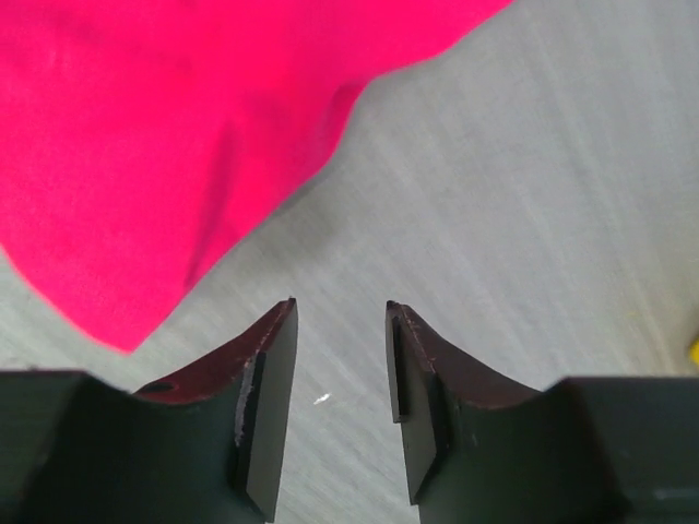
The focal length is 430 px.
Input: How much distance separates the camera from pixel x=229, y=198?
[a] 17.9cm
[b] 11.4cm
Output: [a] 17.9cm
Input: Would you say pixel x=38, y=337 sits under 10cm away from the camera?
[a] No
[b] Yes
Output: [a] No
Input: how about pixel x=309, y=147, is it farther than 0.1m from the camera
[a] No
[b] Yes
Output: [b] Yes
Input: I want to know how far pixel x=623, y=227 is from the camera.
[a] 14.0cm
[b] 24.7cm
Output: [b] 24.7cm
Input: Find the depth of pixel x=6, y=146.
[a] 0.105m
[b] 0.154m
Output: [b] 0.154m
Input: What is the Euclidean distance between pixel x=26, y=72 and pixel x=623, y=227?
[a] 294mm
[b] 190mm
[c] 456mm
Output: [a] 294mm
